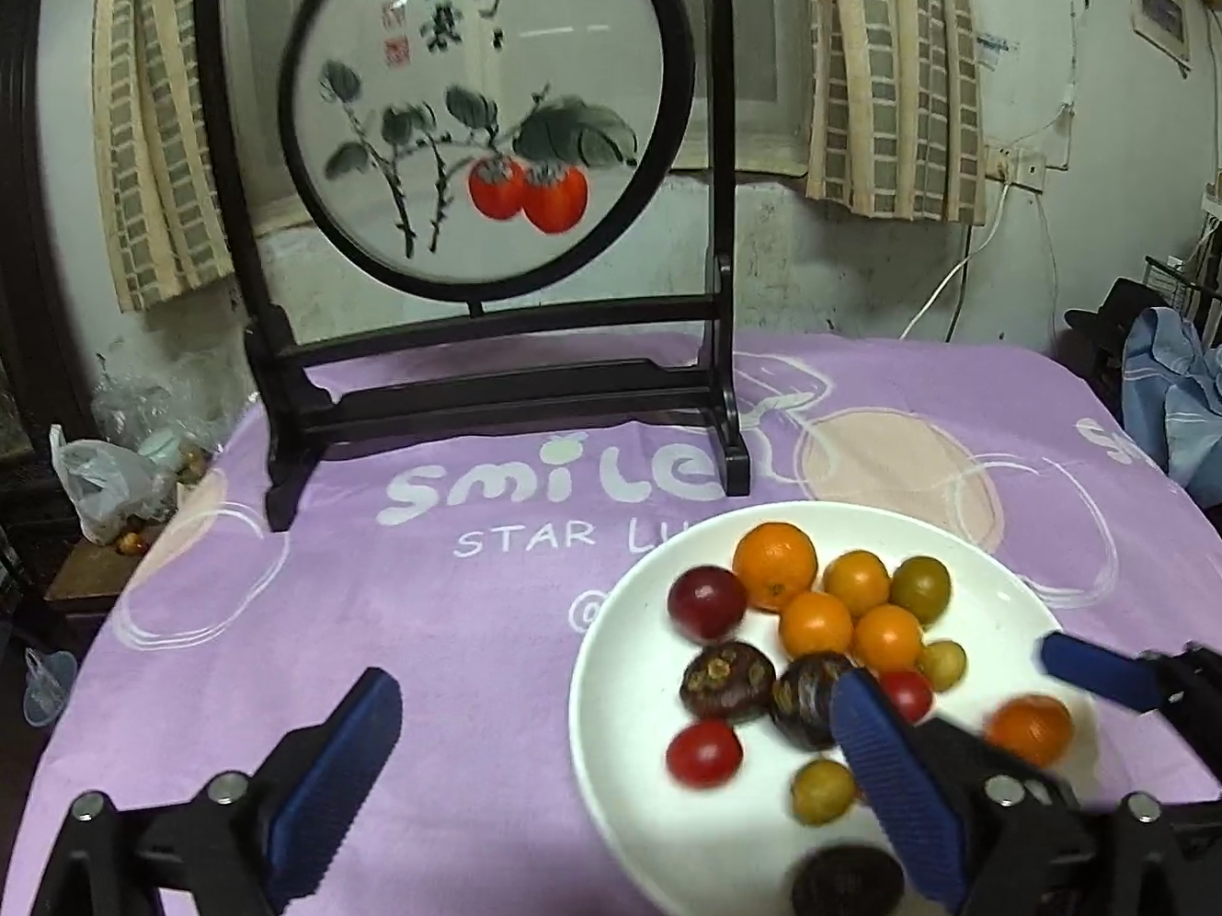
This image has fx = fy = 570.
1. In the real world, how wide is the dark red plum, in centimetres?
3.6 centimeters, roughly.
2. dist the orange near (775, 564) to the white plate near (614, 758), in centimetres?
I'd say 11.9 centimeters.
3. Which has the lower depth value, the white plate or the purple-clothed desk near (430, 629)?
The nearer one is the white plate.
